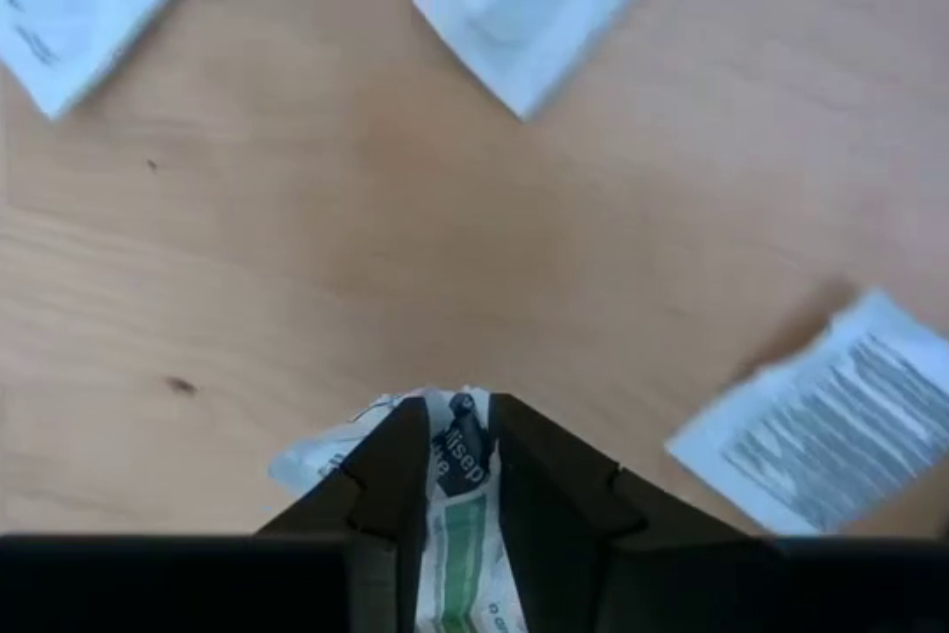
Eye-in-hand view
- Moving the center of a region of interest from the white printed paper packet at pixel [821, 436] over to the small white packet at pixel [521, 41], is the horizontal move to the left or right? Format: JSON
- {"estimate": "left"}
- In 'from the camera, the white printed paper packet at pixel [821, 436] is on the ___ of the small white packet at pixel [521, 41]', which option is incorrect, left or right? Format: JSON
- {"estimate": "left"}
